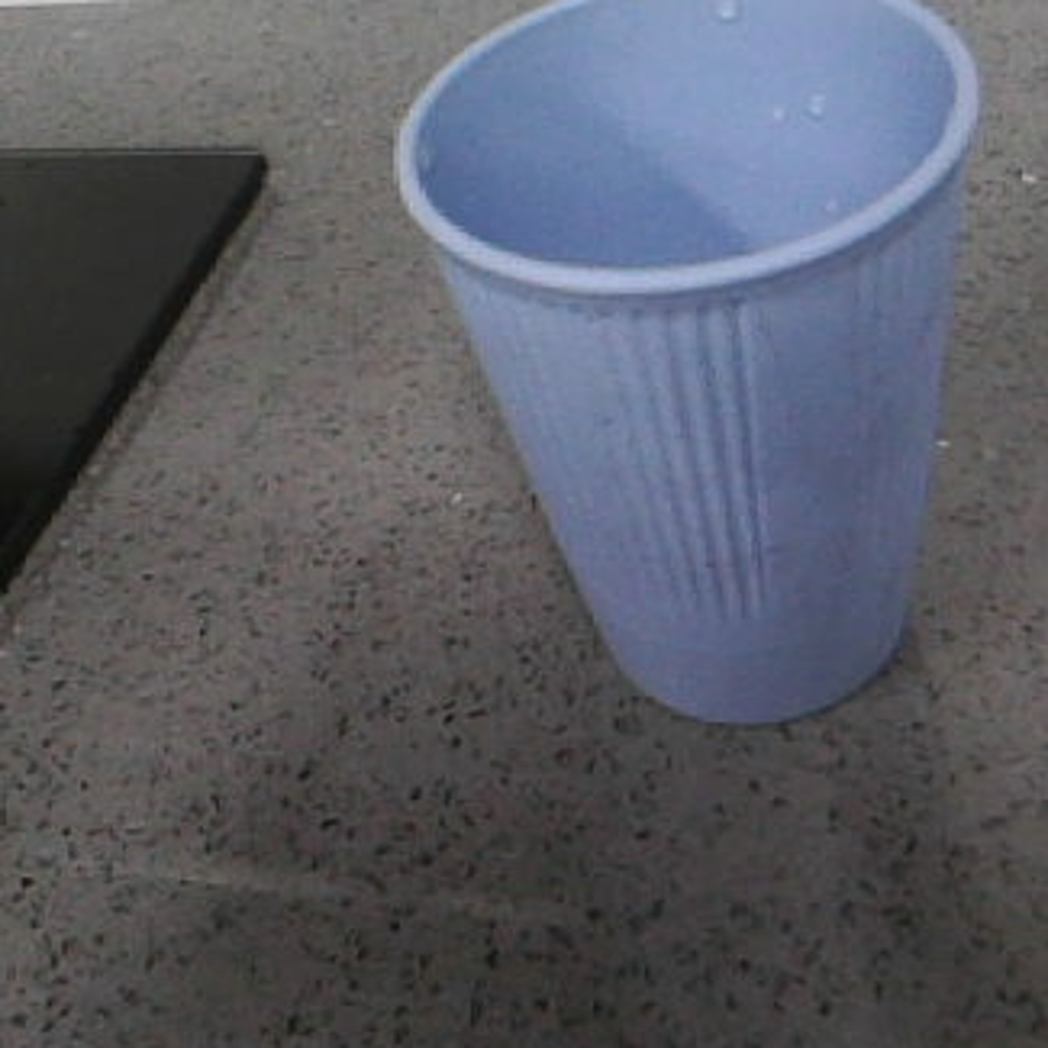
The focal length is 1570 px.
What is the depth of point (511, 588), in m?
0.301
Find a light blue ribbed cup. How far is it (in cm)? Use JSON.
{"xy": [704, 369], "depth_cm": 19.9}
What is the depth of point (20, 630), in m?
0.316
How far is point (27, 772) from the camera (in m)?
0.287
